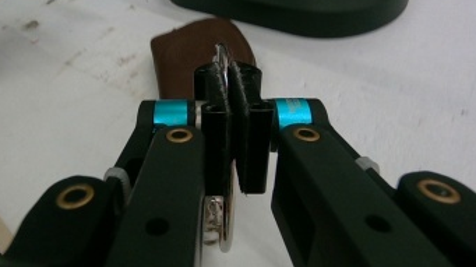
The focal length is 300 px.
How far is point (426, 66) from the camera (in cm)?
23.6
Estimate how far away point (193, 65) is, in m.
0.257
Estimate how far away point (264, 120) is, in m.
0.084
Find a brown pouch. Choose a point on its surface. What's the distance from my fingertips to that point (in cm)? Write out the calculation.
Where the fingertips would meet: at (224, 122), depth ≈ 11.2 cm
Brown pouch: at (183, 48), depth ≈ 27.6 cm
Ahead = object depth - fingertip depth = 27.6 - 11.2 = 16.4 cm
Right of the fingertips ≈ -2.4 cm
Down from the fingertips ≈ -5.7 cm
Total distance = √(ahead² + right² + down²) = √(16.4² + (-2.4)² + (-5.7)²) = 17.5 cm
